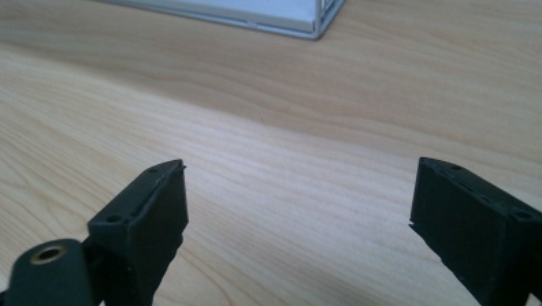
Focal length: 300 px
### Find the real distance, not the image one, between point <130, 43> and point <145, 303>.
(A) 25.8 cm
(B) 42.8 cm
(A) 25.8 cm

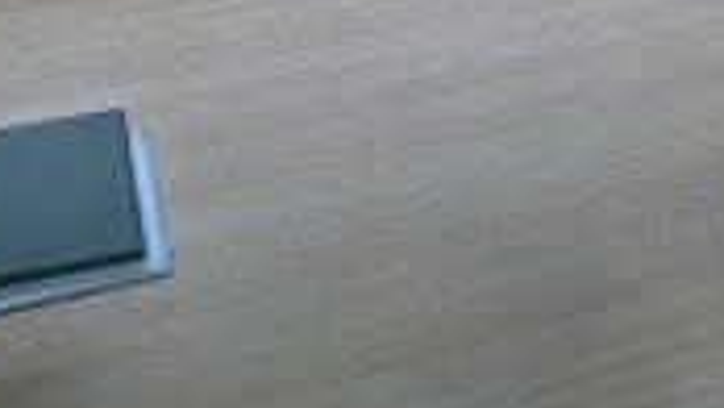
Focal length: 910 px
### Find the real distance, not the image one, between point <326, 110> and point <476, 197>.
2.3 cm

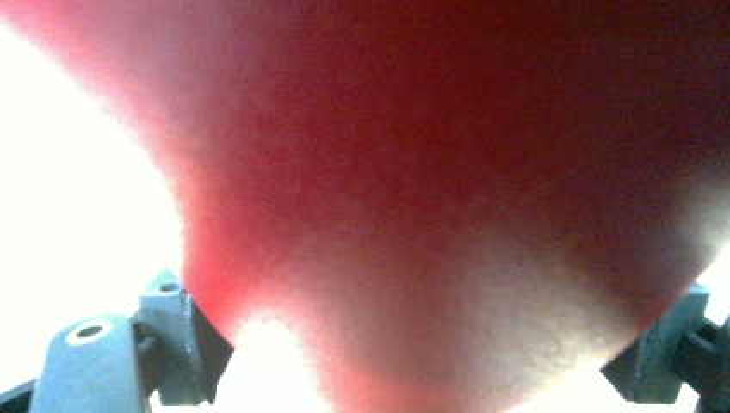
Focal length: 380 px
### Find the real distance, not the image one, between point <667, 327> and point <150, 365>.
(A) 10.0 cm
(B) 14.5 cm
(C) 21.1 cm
(A) 10.0 cm

